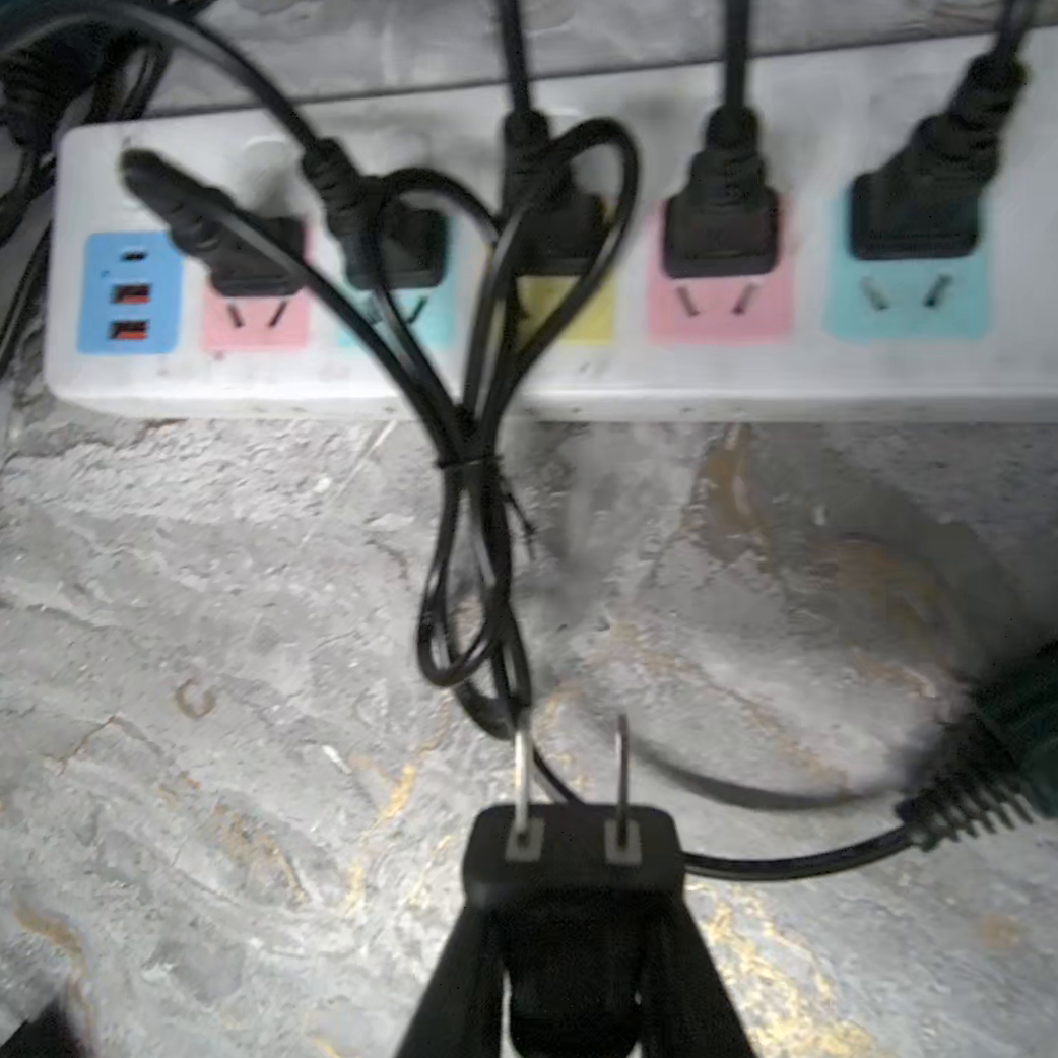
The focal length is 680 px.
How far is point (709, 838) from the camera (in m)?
0.19
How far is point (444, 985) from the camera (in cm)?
6.7
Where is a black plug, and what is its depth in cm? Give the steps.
Location: (722, 216)
Opposite edges: (677, 193), (771, 190)
Apparent size = sqrt((771 - 677)**2 + (193 - 190)**2) = 94 px
True size ~ 2.0 cm
Distance = focal length * true size / apparent size = 680 * 2.0 / 94 = 14.5 cm
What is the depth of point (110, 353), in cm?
19.8
